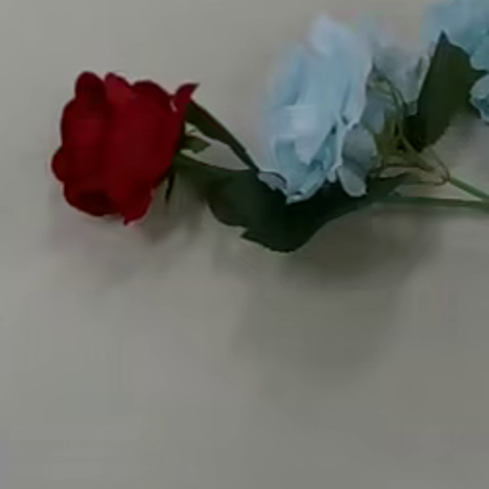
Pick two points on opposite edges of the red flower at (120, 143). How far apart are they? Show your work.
Real size ≈ 6.4 cm
Edges: (61, 126), (171, 158)
Size in the image = √((171 - 61)² + (158 - 126)²) = 115 px
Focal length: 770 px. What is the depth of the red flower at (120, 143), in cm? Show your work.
Distance from the camera = focal length × real size / size in the image = 770 × 6.4 / 115 = 42.9 cm
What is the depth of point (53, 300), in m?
0.400
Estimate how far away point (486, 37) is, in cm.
52.4
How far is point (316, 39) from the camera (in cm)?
42.8
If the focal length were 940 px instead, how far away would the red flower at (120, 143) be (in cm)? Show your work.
Distance from the camera = focal length × real size / size in the image = 940 × 6.4 / 115 = 52.3 cm
